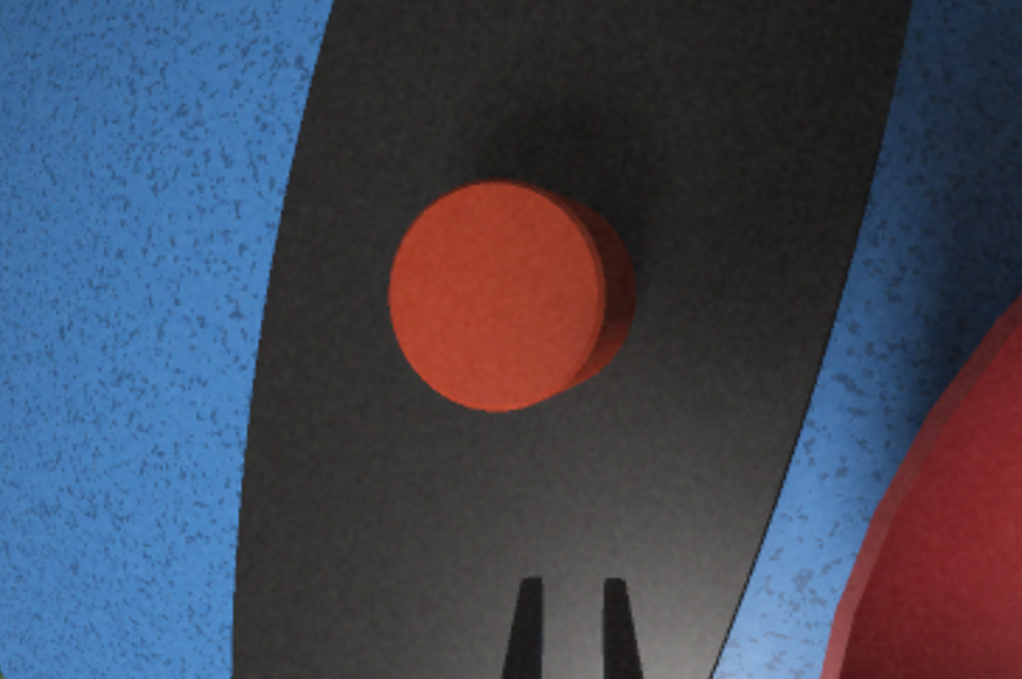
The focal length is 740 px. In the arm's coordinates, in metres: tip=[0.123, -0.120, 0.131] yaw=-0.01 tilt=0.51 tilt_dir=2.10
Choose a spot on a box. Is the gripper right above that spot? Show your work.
Box: at (624, 472)
Spot straight below the gripper: (637, 507)
Offset right in the picture ≈ -0.003 m
Offset up in the picture ≈ 0.007 m
Picture right, in the arm's axes = (cos(yaw), sin(yaw)) = (cos(-0.01), sin(-0.01)) = (1.000, -0.010)
Picture up, in the arm's axes = (-sin(yaw), cos(yaw)) = (0.010, 1.000)
Move = offset right × picture right + offset up × picture up = -0.003 × (1.000, -0.010) + 0.007 × (0.010, 1.000) = (-0.003, 0.007) m
Target = tip + move = (0.123, -0.120) + (-0.003, 0.007) = (0.120, -0.113) m
Distance to move = √((-0.003)² + 0.007²) = 0.008 m
Lined up (within 0.02 m)? 0.008 < 0.02, so yes
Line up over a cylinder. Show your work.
Cylinder: at (509, 293)
Spot straight below the gripper: (637, 507)
Offset right in the picture ≈ -0.016 m
Offset up in the picture ≈ 0.042 m
Picture right, in the arm's axes = (cos(yaw), sin(yaw)) = (cos(-0.01), sin(-0.01)) = (1.000, -0.010)
Picture up, in the arm's axes = (-sin(yaw), cos(yaw)) = (0.010, 1.000)
Move = offset right × picture right + offset up × picture up = -0.016 × (1.000, -0.010) + 0.042 × (0.010, 1.000) = (-0.016, 0.042) m
Target = tip + move = (0.123, -0.120) + (-0.016, 0.042) = (0.107, -0.078) m
Distance to move = √((-0.016)² + 0.042²) = 0.045 m
Lined up before moving (within 0.02 m)? 0.045 ≥ 0.02, so no
